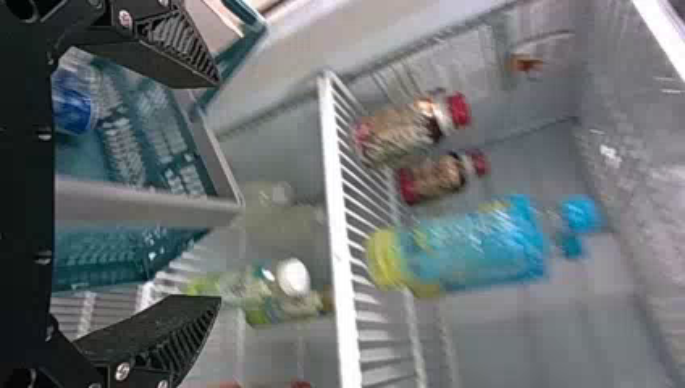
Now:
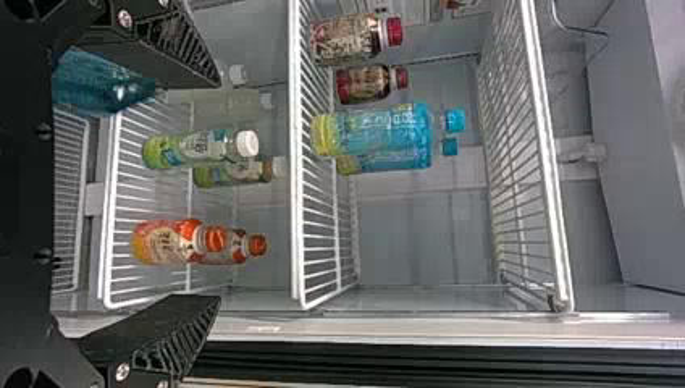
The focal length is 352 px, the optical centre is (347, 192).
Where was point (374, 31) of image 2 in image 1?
[431, 116]
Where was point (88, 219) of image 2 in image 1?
hidden
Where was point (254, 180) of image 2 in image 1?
[312, 315]
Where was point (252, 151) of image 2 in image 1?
[298, 285]
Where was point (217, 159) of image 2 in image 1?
[258, 301]
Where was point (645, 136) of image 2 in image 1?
out of view
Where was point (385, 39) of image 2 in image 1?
[448, 122]
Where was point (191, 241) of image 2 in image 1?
out of view
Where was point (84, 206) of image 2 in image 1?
hidden
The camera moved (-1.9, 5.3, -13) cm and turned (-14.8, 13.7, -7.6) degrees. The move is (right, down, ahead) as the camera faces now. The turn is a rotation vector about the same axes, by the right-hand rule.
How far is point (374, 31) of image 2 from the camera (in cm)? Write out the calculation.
In image 1: (431, 116)
Lens distortion: small
With the camera's turn undone = (431, 116) rotated by (14.8, -13.7, 7.6) degrees = (365, 24)
Disparity in x = 365 - 374 = -9 px, too small to triangulate
Depth by eye: about 47.7 cm
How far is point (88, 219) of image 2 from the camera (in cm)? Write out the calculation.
In image 1: hidden, so can't triangulate
Depth by eye: about 83.8 cm
